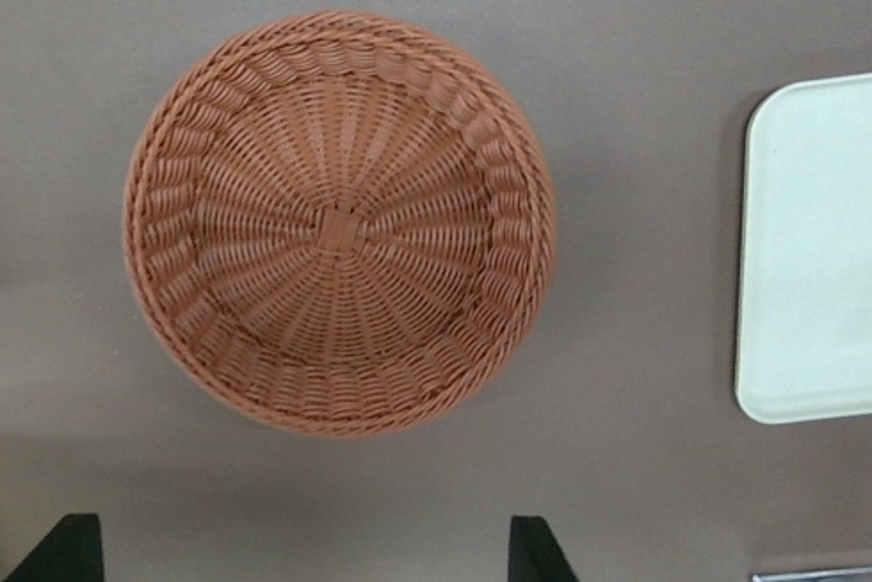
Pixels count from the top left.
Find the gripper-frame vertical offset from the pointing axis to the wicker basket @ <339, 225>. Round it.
Up: 5 cm

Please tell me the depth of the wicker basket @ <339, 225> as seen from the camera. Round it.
~51 cm

